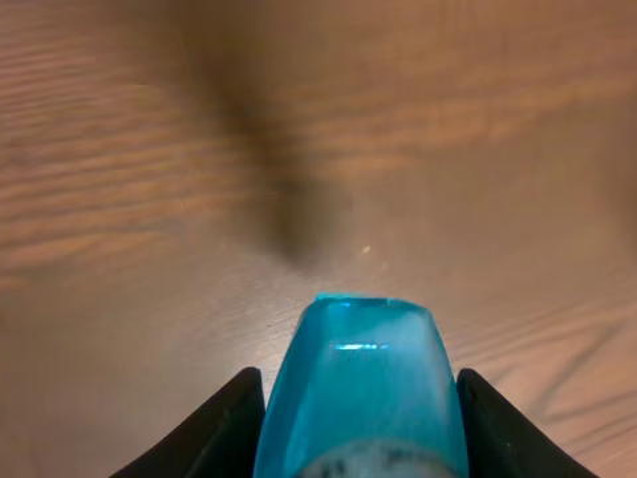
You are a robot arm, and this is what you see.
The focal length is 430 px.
the point at x=368, y=263 distance to camera:
0.309 meters
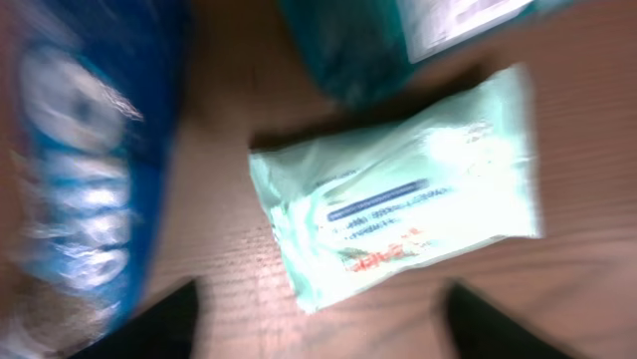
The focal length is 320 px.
the point at x=299, y=328 distance to camera:
0.189 meters
